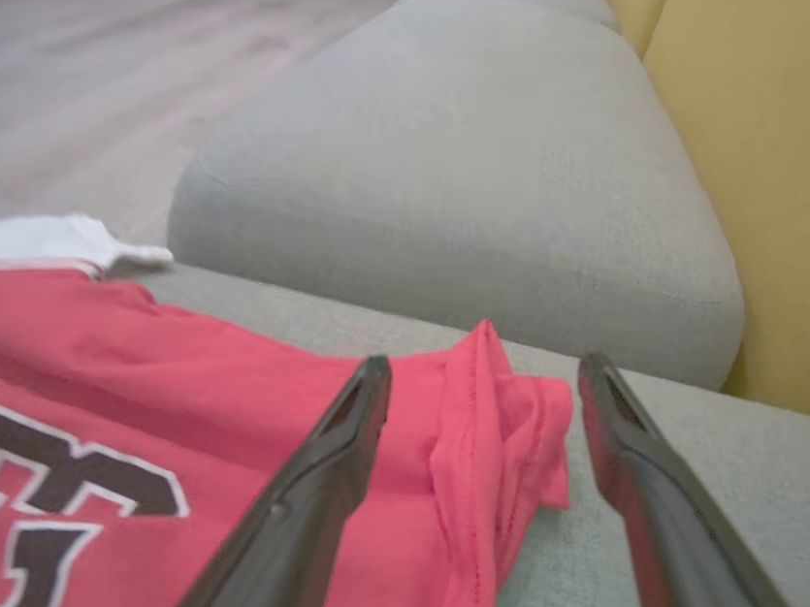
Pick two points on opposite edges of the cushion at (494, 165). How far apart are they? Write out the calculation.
Actual size ≈ 49.2 cm
Edges: (249, 107), (714, 218)
Apparent size = √((714 - 249)² + (218 - 107)²) = 478 px
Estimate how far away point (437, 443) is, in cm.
17.6
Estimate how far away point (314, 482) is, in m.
0.076
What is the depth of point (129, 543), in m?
0.130
